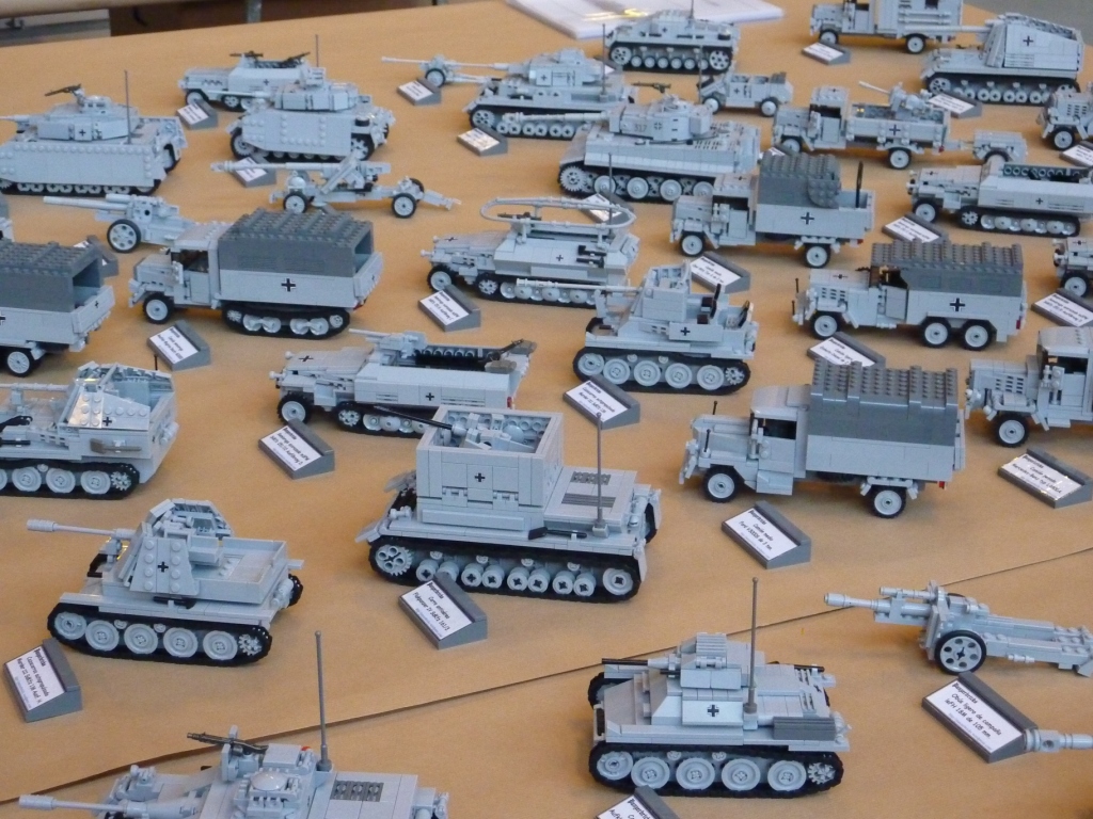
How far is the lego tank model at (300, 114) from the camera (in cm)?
200.7
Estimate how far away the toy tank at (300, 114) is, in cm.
200.7
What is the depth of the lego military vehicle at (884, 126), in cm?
210.5
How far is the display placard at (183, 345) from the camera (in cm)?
161.0
